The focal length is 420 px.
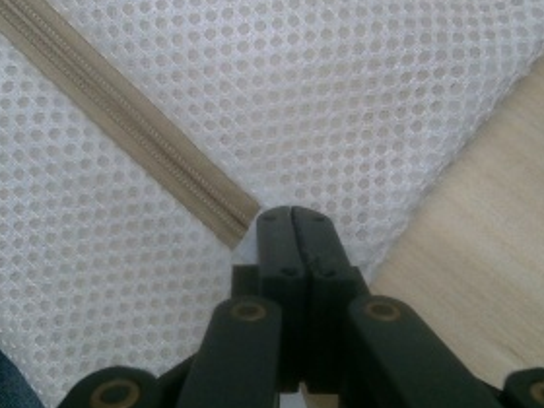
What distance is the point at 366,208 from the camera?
0.109 m

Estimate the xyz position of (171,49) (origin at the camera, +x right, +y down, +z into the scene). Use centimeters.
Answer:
(-2.7, -4.2, 11.5)

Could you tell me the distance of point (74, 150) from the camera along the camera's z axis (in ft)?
0.371

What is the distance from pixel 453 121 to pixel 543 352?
0.203 ft

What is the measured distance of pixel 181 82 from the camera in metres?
0.114

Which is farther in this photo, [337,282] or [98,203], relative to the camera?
[98,203]

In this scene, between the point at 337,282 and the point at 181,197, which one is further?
the point at 181,197

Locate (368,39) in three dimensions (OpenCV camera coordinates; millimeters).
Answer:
(24, -42, 110)

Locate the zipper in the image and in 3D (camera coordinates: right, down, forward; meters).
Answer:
(123,109), at (-0.041, -0.026, 0.115)

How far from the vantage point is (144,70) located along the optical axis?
11.5 centimetres

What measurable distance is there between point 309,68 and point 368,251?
0.049 metres

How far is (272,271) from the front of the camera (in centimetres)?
7.0

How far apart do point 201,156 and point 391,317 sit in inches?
2.71

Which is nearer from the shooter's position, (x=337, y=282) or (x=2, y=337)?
(x=337, y=282)

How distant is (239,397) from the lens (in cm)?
4.7

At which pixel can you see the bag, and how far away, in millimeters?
(387, 125), 110 millimeters

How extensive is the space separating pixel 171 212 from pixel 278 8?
6.1 cm

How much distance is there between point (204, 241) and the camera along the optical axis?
107mm

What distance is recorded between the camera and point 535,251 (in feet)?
0.357
